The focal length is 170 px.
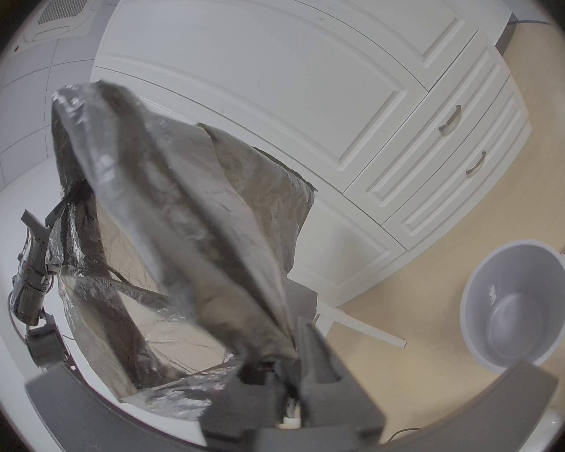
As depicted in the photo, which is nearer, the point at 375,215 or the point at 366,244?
the point at 375,215

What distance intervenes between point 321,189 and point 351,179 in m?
0.097

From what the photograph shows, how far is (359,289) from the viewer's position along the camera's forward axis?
2.397ft

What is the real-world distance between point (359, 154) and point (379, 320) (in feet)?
2.078

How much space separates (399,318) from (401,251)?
261 mm

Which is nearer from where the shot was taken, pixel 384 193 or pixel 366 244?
pixel 384 193

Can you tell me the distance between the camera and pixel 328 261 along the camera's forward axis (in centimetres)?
66.2

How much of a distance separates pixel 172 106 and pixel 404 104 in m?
0.702

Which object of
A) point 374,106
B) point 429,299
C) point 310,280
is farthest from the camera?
point 310,280

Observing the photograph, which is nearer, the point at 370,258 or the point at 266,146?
the point at 266,146

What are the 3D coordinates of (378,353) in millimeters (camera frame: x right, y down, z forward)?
(360, 479, 471)

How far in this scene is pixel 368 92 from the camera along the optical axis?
0.330m

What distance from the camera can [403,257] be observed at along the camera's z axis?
0.580 metres

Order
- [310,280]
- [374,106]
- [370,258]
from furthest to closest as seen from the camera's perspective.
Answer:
[310,280]
[370,258]
[374,106]

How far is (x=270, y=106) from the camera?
0.401m

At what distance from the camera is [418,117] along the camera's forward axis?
0.324 meters

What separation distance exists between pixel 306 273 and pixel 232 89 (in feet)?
2.395

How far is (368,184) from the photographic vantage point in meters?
0.462

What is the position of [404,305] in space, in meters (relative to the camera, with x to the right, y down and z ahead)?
(0.467, 0.301, 0.504)

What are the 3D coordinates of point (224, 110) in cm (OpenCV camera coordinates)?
(-17.1, -34.1, 42.4)

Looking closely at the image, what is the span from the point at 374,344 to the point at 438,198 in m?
0.586

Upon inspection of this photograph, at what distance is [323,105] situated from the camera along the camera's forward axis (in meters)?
0.374

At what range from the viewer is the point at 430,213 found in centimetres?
45.7
